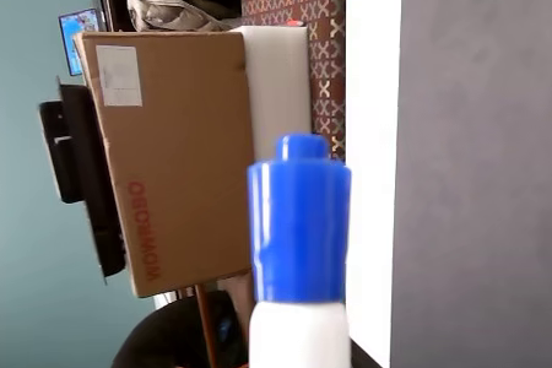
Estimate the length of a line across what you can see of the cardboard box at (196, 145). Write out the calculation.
True size: about 21.0 cm
Opposite edges: (108, 166), (250, 133)
Size in the image = sqrt((250 - 108)^2 + (166 - 133)^2) = 146 px
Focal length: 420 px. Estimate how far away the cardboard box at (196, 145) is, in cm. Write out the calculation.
Distance = focal length * true size / size in the image = 420 * 21.0 / 146 = 60.4 cm
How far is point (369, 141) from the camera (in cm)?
39.3
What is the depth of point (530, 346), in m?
0.281
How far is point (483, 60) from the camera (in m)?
0.275
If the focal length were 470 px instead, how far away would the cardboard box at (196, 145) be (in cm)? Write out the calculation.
Distance = focal length * true size / size in the image = 470 * 21.0 / 146 = 67.6 cm
